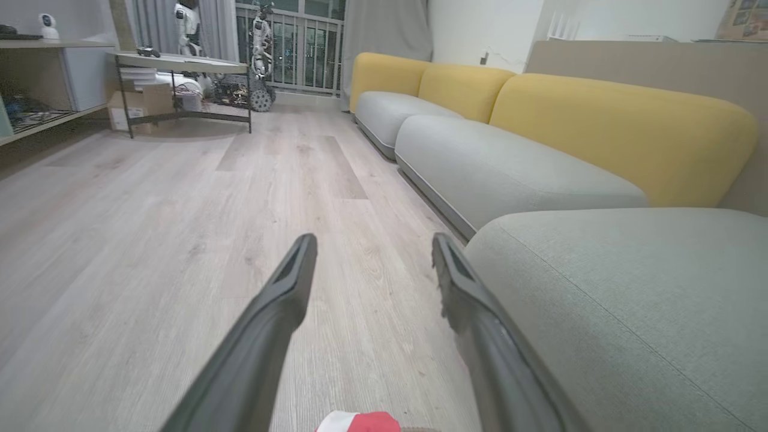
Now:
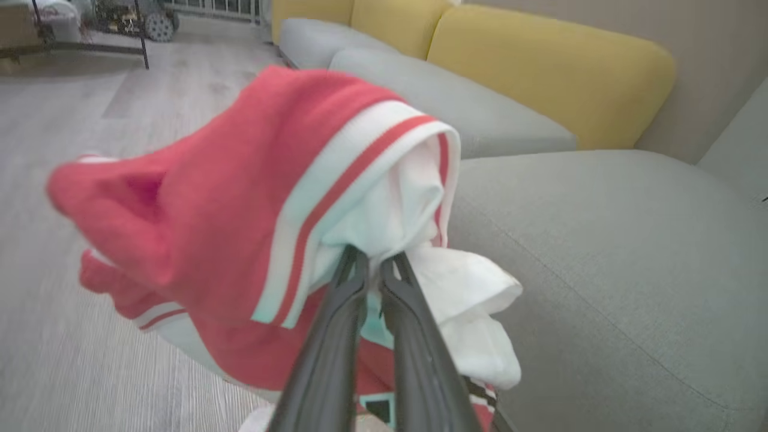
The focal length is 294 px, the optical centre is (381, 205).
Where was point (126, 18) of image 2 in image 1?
[236, 93]
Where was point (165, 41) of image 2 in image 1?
[264, 111]
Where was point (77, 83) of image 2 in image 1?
[198, 142]
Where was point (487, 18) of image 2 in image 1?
[548, 84]
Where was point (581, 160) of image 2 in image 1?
[651, 216]
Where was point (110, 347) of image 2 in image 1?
[210, 352]
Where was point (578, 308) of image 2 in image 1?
[641, 352]
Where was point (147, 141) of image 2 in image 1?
[248, 190]
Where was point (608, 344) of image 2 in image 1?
[674, 389]
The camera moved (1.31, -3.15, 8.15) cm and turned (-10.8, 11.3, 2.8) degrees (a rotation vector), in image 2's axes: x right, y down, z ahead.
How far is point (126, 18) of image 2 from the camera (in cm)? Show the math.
Same point in image 1: (236, 93)
Lens distortion: too large to triangulate
Depth by eye ≈ 224.3 cm
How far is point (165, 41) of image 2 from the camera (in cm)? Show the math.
Same point in image 1: (264, 111)
Lens distortion: small
Corrected for the turn = (264, 111) rotated by (10.8, -11.3, -2.8) degrees = (168, 38)
Parallax in x = 168 - 165 = 3 px, too small to triangulate
Depth by eye ≈ 232.8 cm
